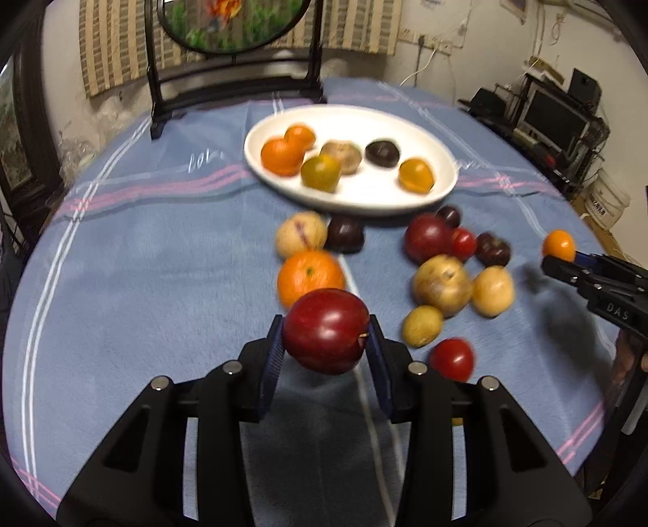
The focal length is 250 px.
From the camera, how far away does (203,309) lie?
0.161 m

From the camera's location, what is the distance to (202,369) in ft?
0.440

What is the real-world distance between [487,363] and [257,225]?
0.223 meters

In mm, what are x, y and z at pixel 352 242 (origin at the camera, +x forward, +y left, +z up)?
(195, -23, 12)

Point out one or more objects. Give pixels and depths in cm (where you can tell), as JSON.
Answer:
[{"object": "dark plum", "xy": [344, 234], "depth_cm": 19.3}, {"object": "round painted screen", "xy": [230, 24]}, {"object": "white oval plate", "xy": [376, 194], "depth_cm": 24.9}, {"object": "dark red apple", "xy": [326, 330], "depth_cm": 9.4}]

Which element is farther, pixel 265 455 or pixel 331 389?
pixel 331 389

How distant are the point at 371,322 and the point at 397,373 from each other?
0.033 metres

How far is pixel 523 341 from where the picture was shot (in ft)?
0.500

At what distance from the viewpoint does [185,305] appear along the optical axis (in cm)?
16.1

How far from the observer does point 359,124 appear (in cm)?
34.6

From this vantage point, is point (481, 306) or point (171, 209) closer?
point (481, 306)

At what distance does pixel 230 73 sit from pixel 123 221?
1010mm

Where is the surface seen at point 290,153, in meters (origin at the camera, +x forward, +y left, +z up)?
(0.233, 0.033, 0.103)

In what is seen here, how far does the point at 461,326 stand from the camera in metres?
0.164

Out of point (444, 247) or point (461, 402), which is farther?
point (444, 247)

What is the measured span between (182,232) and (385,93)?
571 millimetres

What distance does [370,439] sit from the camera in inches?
4.55

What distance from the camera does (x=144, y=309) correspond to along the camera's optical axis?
0.502ft
